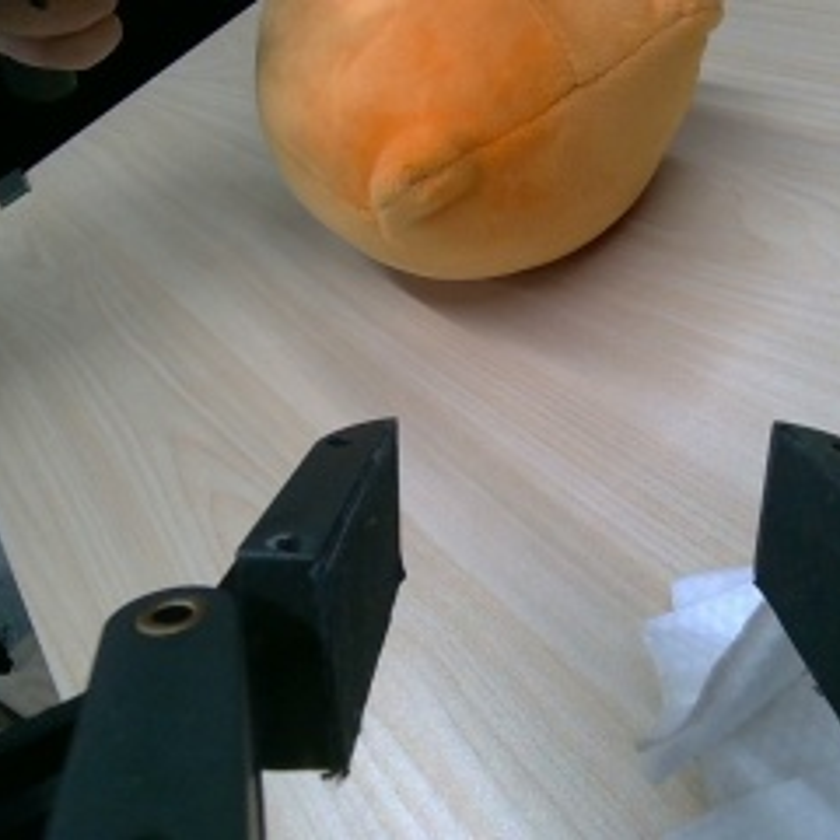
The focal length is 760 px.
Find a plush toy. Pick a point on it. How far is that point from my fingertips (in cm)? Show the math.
Where the fingertips would meet: pixel (566, 464), depth ~ 11.2 cm
Plush toy: pixel (474, 117), depth ~ 18.6 cm
Ahead = object depth - fingertip depth = 18.6 - 11.2 = 7.4 cm
Right of the fingertips ~ -1.7 cm
Down from the fingertips ~ -8.0 cm
Straight-line distance = sqrt(ahead**2 + right**2 + down**2) = sqrt(7.4**2 + (-1.7)**2 + (-8.0)**2) = 11.0 cm
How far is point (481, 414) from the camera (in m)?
0.22
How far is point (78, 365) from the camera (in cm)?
32.5
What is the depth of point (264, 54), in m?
0.21
